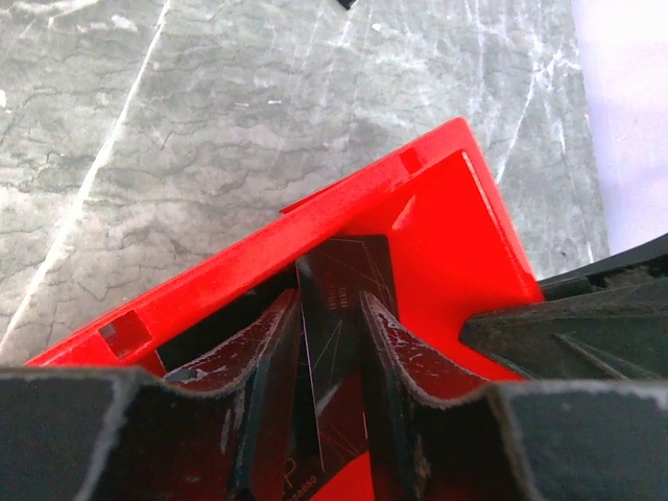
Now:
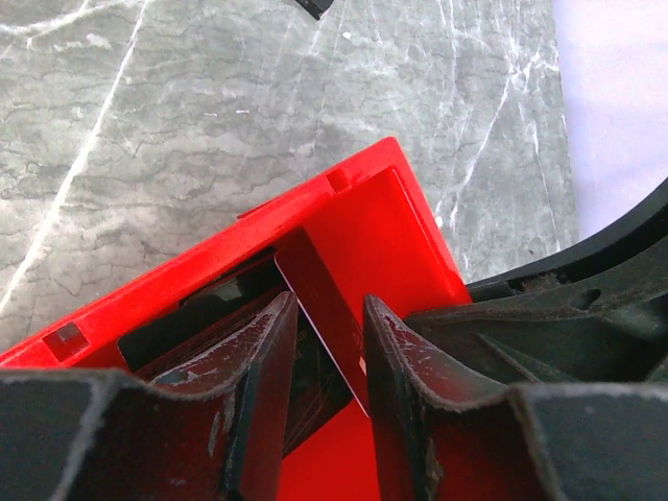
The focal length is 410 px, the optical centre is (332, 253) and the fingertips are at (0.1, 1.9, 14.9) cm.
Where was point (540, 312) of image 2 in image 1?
[645, 306]
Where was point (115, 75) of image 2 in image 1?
[142, 60]
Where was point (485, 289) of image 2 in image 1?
[560, 286]
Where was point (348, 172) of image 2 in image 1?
[418, 154]
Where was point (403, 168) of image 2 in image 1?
[473, 152]
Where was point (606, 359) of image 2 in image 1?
out of view
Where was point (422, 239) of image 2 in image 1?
[494, 232]
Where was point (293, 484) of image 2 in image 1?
out of view
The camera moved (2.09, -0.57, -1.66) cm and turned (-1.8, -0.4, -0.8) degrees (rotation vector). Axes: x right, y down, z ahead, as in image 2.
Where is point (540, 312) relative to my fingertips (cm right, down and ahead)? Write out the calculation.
Match in image 1: (645, 306)
Lens distortion: small
Without the rotation = (645, 306) rotated by (1.8, 0.4, 0.8) degrees = (648, 298)
Shift in x = 648 - 540 = 108 px
Pixels from centre = 648 - 332 = 316 px
Depth = (focal length * move right - pixels from centre * move ahead) / shift = (410 * 2.09 - 316 * (-1.66)) / 108 = (856.9 - (-524.56)) / 108 = 1381.46 / 108 = 12.8 cm
Right of the camera = (x - centre x) * depth / focal length = (540 - 332) * 12.8 / 410 = 6.5 cm
Down from the camera = (y - centre y) * depth / focal length = (312 - 253) * 12.8 / 410 = 1.8 cm
Offset = (right, down, depth) - fingertips = (6.5, 1.8, 12.8) - (0.1, 1.9, 14.9) = (6.4, -0.1, -2.1) cm
If I closed now, would that point be between the fingertips? no
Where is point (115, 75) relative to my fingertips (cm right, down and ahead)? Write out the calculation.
Match in image 1: (142, 60)
Lens distortion: small
Without the rotation = (142, 60) rotated by (1.8, 0.4, 0.8) degrees = (145, 42)
Shift in y = 42 - 75 = -33 px
Pixels from centre = 42 - 253 = -211 px
Depth = (focal length * move down - pixels from centre * move ahead) / shift = (410 * (-0.57) - (-211) * (-1.66)) / (-33) = (-233.7 - 350.26) / (-33) = -583.96 / (-33) = 17.7 cm
Right of the camera: about -9.5 cm
Down from the camera: about -7.8 cm
Offset = (right, down, depth) - fingertips = (-9.5, -7.8, 17.7) - (0.1, 1.9, 14.9) = (-9.6, -9.7, 2.8) cm
If I closed now, would that point be between the fingertips? no
